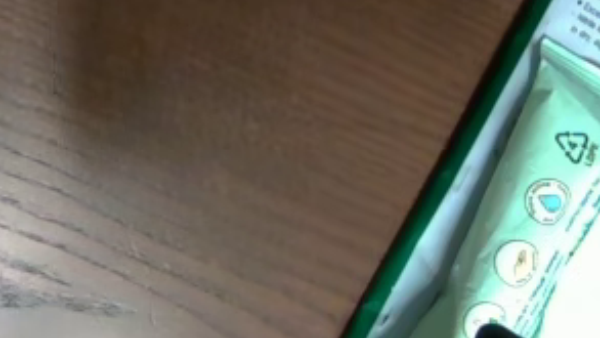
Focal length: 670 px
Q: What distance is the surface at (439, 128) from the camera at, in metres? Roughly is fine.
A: About 0.22 metres.
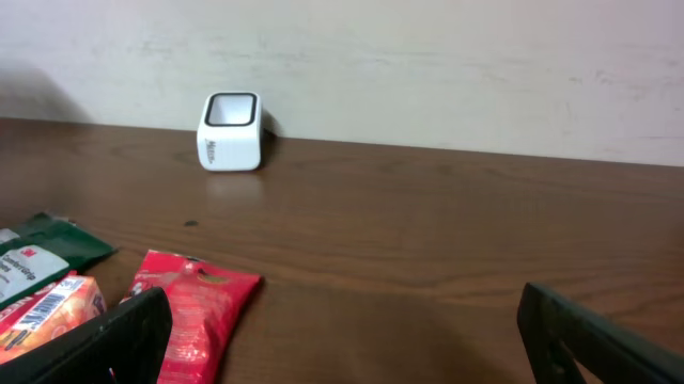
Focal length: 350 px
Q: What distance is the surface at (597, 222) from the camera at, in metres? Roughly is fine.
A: About 0.42 metres.
